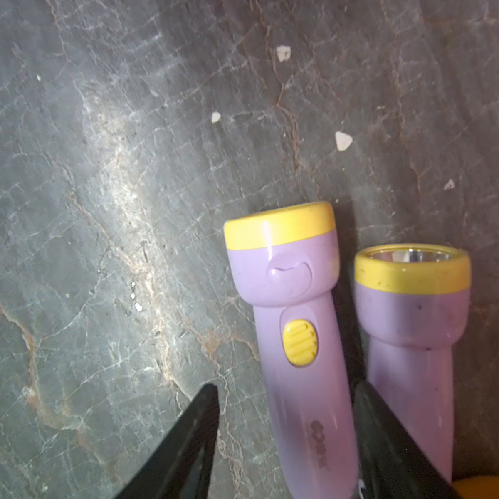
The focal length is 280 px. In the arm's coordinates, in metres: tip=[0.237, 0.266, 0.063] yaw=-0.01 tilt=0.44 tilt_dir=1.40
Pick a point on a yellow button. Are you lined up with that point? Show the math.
Yellow button: pixel (294, 329)
Where the gripper would land: (281, 383)
Error right in the image ≈ 0.005 m
Error up in the image ≈ 0.021 m
Image right, in the arm's axes = (cos(yaw), sin(yaw)) = (cos(-0.01), sin(-0.01)) = (1.000, -0.010)
Image up, in the arm's axes = (-sin(yaw), cos(yaw)) = (0.010, 1.000)
Move = error right · image right + error up · image up = 0.005 · (1.000, -0.010) + 0.021 · (0.010, 1.000) = (0.005, 0.021) m
New position = tip + move = (0.237, 0.266) + (0.005, 0.021) = (0.242, 0.287) m
Distance to move = √(0.005² + 0.021²) = 0.022 m
Lined up (within 0.02 m)? 0.022 ≥ 0.02, so no
